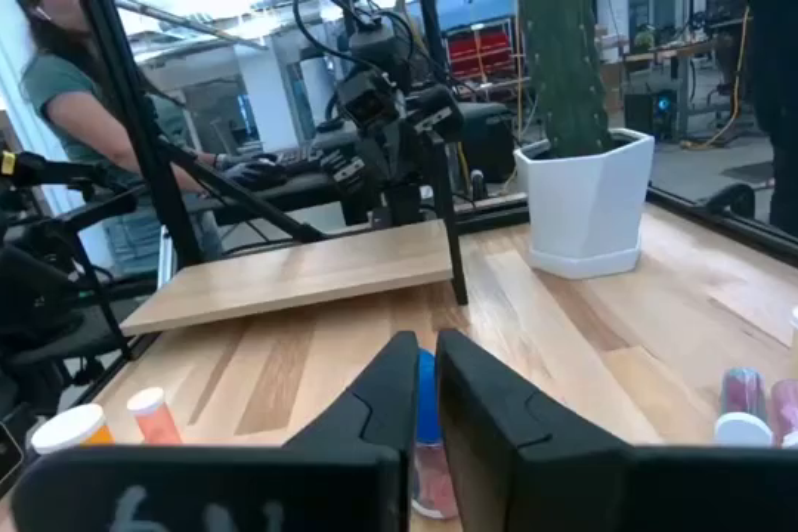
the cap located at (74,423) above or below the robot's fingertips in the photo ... below
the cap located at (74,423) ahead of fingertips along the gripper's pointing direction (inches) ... 7.7
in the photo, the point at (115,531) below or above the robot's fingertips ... below
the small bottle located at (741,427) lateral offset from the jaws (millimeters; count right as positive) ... 203
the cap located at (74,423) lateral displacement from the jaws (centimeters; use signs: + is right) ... -23.9
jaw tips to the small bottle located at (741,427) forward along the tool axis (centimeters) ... 13.2
